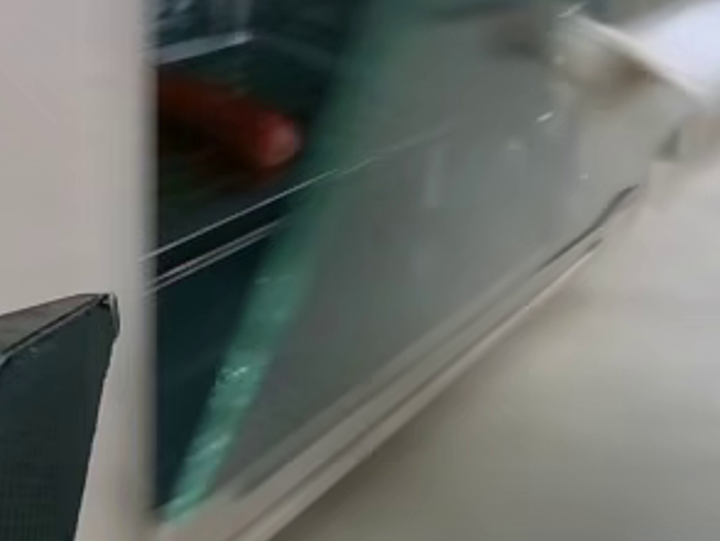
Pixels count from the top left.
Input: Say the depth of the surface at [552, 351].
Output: 0.378 meters
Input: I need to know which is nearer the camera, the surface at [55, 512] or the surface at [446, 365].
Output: the surface at [55, 512]
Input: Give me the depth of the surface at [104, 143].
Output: 0.145 meters
